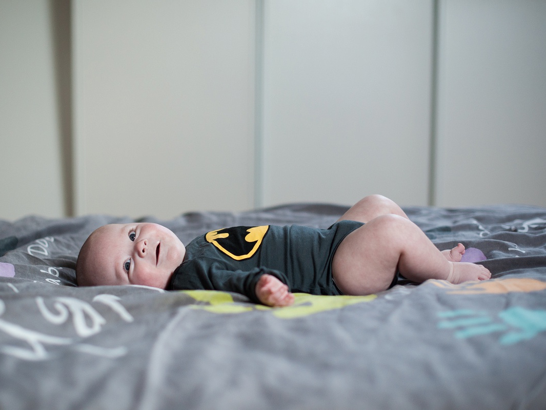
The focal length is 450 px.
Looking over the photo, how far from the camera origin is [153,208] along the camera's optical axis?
3.10m

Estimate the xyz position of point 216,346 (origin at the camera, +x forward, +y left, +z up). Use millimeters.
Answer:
(533, 68, -170)

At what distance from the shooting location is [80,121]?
2981mm

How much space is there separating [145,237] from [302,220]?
0.73m

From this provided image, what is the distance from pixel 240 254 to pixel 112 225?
1.07ft

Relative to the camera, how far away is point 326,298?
76 cm

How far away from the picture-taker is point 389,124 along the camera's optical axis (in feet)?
10.2

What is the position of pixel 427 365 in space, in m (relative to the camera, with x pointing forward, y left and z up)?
(0.51, -0.18, -0.18)

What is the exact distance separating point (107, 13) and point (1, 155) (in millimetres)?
1195

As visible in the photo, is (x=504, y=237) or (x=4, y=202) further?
(x=4, y=202)

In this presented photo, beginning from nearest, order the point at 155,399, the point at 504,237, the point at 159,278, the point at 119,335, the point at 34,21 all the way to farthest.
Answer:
the point at 155,399, the point at 119,335, the point at 159,278, the point at 504,237, the point at 34,21

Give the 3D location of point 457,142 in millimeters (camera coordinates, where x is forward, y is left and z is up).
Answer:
(3083, -1273, 431)

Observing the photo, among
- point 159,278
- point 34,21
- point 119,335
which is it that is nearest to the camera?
point 119,335

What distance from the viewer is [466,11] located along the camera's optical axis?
3.03 metres

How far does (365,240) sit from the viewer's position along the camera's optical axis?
0.85 m

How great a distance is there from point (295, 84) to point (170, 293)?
2593 mm

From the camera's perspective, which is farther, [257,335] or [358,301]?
[358,301]

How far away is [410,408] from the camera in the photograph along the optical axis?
48 centimetres

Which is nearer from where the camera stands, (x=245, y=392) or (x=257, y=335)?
(x=245, y=392)

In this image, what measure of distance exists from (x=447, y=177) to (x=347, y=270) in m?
2.51

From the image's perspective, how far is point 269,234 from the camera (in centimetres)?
97

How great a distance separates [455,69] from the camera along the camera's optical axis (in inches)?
120

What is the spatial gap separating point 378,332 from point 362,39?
283 centimetres
